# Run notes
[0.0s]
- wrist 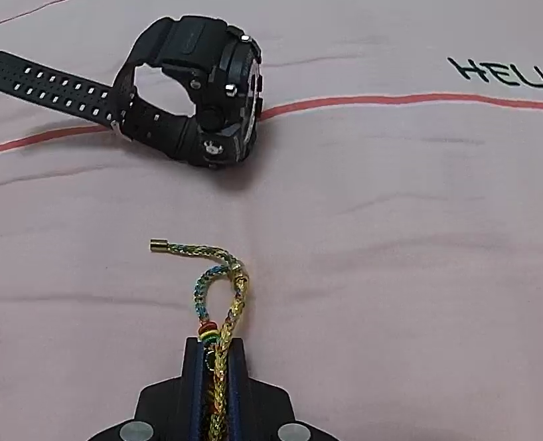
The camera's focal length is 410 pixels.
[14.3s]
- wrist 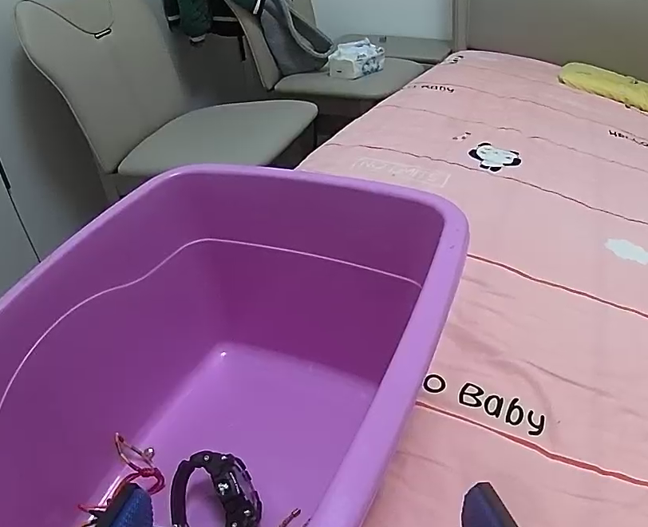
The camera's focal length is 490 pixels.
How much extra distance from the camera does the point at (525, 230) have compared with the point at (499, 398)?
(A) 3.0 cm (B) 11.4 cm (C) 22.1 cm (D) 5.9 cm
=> (C) 22.1 cm
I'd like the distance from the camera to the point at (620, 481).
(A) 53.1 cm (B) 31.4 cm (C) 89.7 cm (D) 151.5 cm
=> (B) 31.4 cm
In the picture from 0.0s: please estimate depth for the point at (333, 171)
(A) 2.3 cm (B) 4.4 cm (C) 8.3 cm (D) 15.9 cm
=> (D) 15.9 cm
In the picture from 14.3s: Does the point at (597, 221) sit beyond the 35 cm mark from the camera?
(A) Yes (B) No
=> (A) Yes
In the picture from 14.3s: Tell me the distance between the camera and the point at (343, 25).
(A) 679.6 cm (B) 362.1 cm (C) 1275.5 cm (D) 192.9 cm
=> (D) 192.9 cm
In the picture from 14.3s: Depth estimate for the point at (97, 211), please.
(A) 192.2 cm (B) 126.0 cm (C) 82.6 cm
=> (B) 126.0 cm
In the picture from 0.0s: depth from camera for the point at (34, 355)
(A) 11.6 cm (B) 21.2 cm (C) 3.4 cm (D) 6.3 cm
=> (A) 11.6 cm
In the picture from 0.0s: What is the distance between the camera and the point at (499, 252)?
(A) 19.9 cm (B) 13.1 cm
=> (B) 13.1 cm
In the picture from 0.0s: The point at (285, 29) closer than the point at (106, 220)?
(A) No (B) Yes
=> (A) No
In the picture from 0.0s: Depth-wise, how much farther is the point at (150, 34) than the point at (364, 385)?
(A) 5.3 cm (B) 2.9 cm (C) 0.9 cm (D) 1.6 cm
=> (B) 2.9 cm
